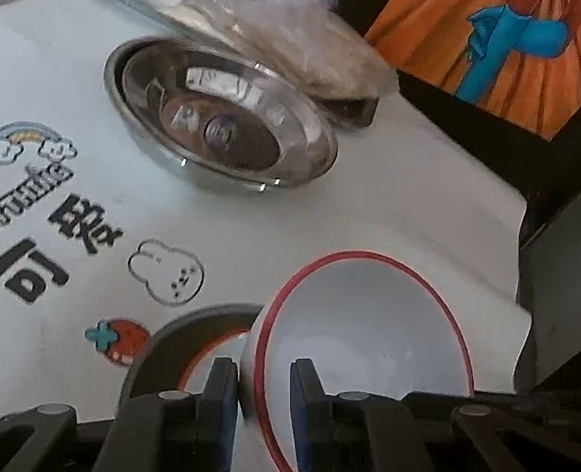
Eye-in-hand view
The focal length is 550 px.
3D dist pixel x=319, y=55 to the steel dish located at x=219, y=115 (metres) ... 0.130
depth reading for the steel dish located at x=219, y=115 (metres) ... 0.396
depth to pixel x=290, y=222 (metres) ... 0.366
pixel x=479, y=150 camera depth (metres) ... 1.194
